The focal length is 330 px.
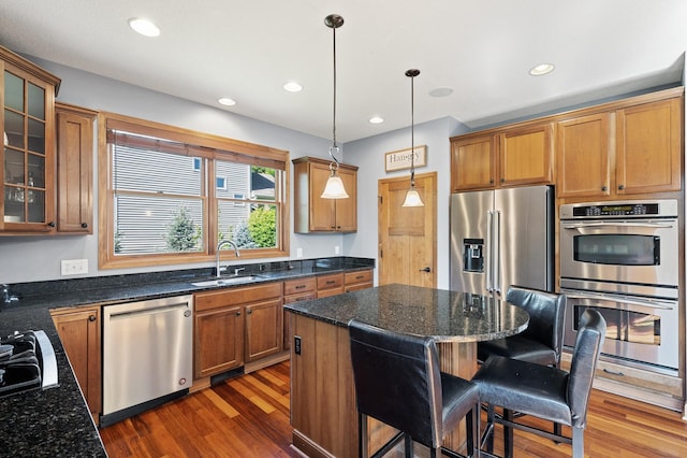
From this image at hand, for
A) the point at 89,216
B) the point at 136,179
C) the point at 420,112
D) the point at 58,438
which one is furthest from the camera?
the point at 420,112

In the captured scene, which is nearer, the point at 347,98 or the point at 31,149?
the point at 31,149

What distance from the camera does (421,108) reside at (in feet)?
11.8

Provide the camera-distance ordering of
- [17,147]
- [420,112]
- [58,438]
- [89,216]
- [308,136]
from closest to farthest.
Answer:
1. [58,438]
2. [17,147]
3. [89,216]
4. [420,112]
5. [308,136]

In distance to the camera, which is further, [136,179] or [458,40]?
[136,179]

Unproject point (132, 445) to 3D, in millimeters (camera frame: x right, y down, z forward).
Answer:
(-1418, 1454, 2205)

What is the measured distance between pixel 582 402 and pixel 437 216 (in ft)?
8.77

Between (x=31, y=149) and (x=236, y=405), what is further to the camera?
(x=236, y=405)

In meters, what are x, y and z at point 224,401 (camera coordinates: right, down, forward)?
(-1.01, 1.46, 2.79)

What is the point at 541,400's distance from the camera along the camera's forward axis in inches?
60.5

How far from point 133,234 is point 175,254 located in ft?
1.37

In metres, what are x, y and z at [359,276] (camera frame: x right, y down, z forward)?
(0.21, 0.65, 4.45)

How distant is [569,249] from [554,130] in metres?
1.16

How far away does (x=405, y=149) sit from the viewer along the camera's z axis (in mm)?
4273

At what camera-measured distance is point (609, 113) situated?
2.91 metres

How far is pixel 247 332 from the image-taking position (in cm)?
324

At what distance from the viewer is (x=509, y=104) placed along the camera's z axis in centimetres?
353

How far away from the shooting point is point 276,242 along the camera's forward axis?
4293 mm

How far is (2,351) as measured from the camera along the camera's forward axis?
1260 mm

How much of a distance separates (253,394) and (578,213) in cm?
337

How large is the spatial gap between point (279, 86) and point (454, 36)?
157 cm

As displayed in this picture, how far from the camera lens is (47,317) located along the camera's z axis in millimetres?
1939

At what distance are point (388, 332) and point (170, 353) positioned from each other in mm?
2214
